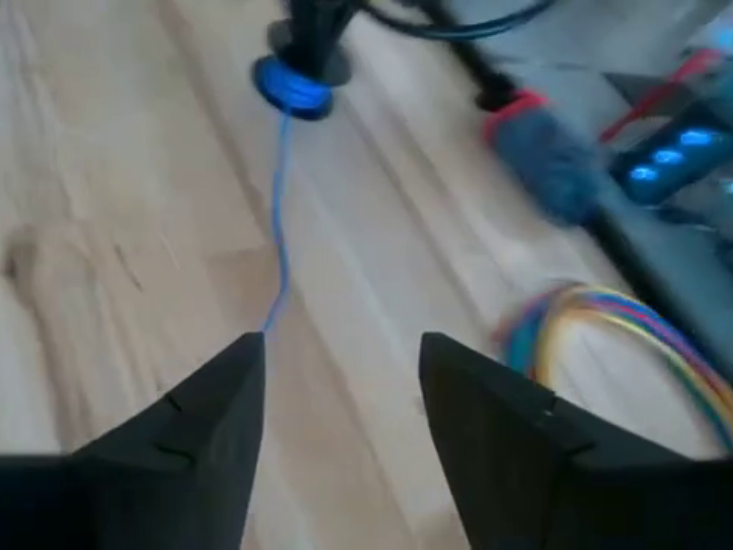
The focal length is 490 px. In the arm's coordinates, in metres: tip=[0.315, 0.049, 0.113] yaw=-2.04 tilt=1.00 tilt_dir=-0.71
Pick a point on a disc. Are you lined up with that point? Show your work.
Disc: pixel (293, 83)
Spot straight below the gripper: (221, 476)
Error right in the image ≈ 0.020 m
Error up in the image ≈ 0.258 m
Image right, in the arm's axes = (cos(yaw), sin(yaw)) = (cos(-2.04), sin(-2.04)) = (-0.452, -0.892)
Image up, in the arm's axes = (-sin(yaw), cos(yaw)) = (0.892, -0.452)
Move = error right × image right + error up × image up = 0.020 × (-0.452, -0.892) + 0.258 × (0.892, -0.452) = (0.221, -0.134) m
New position = tip + move = (0.315, 0.049) + (0.221, -0.134) = (0.536, -0.085) m
Distance to move = √(0.221² + (-0.134)²) = 0.258 m
Lined up (within 0.02 m)? 0.258 ≥ 0.02, so no
